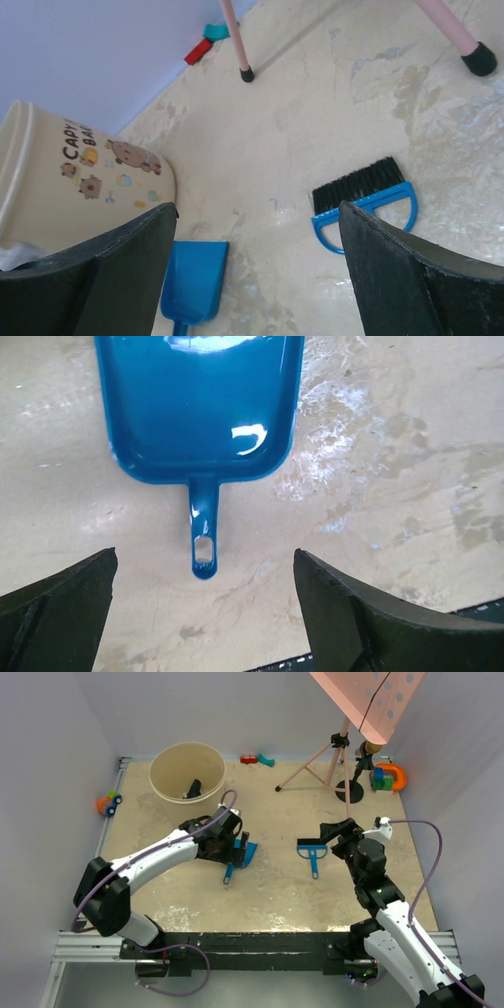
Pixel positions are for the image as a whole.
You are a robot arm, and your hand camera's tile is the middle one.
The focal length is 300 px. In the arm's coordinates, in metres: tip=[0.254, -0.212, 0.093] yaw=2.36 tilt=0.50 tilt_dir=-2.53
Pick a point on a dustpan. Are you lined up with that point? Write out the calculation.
Dustpan: pixel (199, 405)
Where the gripper would land: (199, 509)
Error right in the picture ≈ 0.001 m
Error up in the picture ≈ 0.067 m
Picture right, in the arm's axes = (cos(yaw), sin(yaw)) = (cos(2.36), sin(2.36)) = (-0.710, 0.704)
Picture up, in the arm's axes = (-sin(yaw), cos(yaw)) = (-0.704, -0.710)
Move = error right · picture right + error up · picture up = 0.001 · (-0.710, 0.704) + 0.067 · (-0.704, -0.710) = (-0.048, -0.047) m
New position = tip + move = (0.254, -0.212) + (-0.048, -0.047) = (0.206, -0.259) m
Length of the move = √((-0.048)² + (-0.047)²) = 0.067 m
Lined up (within 0.02 m)? 0.067 ≥ 0.02, so no
